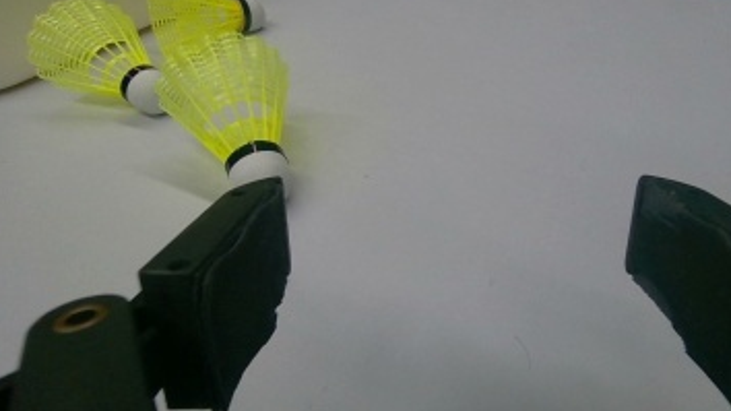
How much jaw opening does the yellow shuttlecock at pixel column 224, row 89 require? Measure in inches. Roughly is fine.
It's about 2 inches across.

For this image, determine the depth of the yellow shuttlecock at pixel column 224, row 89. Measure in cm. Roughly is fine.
20 centimeters from the camera.

